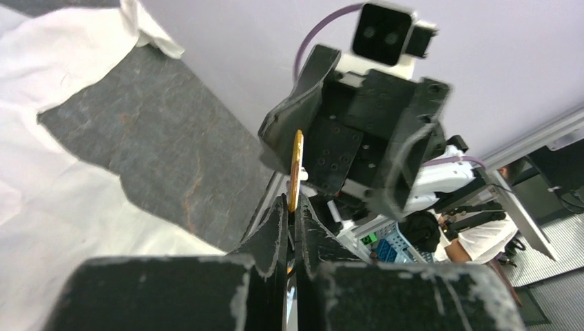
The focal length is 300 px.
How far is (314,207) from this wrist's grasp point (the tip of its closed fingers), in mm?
304

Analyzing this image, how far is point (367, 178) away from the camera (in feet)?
0.725

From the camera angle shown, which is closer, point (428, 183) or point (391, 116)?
point (391, 116)

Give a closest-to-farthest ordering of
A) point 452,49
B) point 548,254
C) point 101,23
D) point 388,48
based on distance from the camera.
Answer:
point 388,48 → point 101,23 → point 452,49 → point 548,254

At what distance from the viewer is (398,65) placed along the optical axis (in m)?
0.240

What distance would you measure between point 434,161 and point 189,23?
1.878ft

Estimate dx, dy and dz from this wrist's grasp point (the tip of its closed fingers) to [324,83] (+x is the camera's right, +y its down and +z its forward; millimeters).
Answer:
(22, -78, 64)

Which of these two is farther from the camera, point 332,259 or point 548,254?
point 548,254

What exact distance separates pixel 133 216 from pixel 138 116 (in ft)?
0.586

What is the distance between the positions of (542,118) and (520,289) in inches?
145.49

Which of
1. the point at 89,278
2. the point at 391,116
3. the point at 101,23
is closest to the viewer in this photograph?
the point at 89,278

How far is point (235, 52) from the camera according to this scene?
2.175ft

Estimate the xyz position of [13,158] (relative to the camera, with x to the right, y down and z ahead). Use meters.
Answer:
(-0.293, -0.008, 0.305)

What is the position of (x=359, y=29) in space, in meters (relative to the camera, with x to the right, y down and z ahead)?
(0.050, -0.109, 0.238)

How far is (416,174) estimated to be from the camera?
193mm

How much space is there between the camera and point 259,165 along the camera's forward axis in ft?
2.177

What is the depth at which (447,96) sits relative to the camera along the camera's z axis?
0.197 m

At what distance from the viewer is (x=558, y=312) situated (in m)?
3.079

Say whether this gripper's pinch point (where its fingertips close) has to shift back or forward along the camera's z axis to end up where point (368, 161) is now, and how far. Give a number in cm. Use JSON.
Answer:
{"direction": "forward", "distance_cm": 7.3}

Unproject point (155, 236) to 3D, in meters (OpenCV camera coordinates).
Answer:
(-0.181, 0.089, 0.378)

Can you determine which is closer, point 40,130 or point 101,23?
point 40,130

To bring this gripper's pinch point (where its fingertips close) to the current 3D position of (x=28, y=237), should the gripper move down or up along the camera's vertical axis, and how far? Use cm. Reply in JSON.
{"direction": "down", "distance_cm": 4.8}

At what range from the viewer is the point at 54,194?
311 mm

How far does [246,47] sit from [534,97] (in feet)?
1.998

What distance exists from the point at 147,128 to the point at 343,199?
0.378 metres

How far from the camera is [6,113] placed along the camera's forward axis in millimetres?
323

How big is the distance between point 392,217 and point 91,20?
0.545 meters
